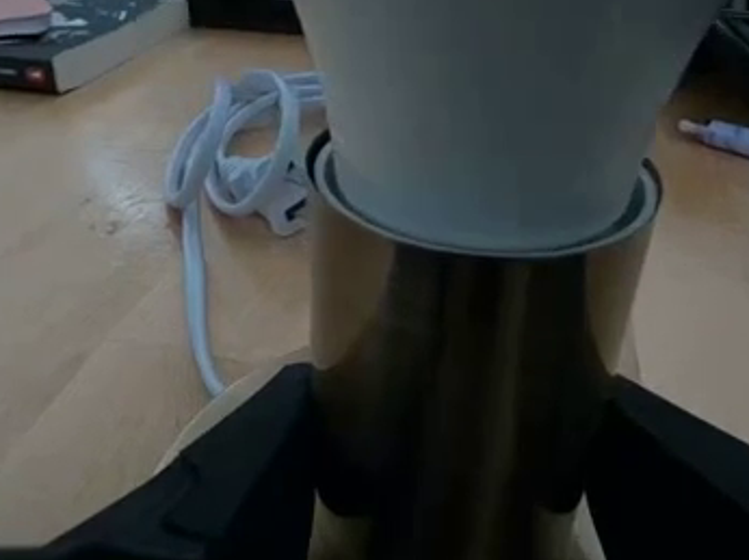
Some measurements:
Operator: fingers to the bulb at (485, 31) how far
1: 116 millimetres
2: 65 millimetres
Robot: 2
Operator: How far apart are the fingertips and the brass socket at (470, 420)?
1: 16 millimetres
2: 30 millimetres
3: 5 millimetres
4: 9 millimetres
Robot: 2
